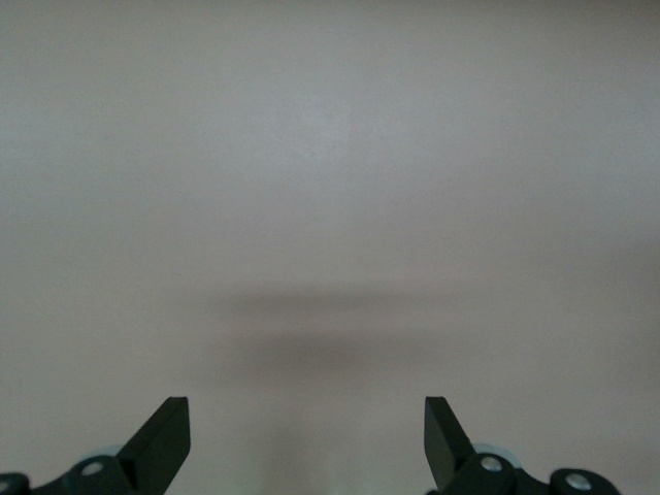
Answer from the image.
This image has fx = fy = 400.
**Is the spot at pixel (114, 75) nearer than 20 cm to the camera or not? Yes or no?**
no

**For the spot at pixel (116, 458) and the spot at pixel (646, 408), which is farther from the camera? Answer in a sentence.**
The spot at pixel (646, 408) is further away.

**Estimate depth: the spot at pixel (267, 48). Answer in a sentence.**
That's 53.6 cm.

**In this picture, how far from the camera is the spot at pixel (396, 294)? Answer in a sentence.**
The spot at pixel (396, 294) sits about 59.8 cm away.

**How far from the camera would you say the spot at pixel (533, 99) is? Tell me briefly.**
Maybe 55.5 cm.

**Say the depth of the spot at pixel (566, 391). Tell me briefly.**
62.4 cm or so.

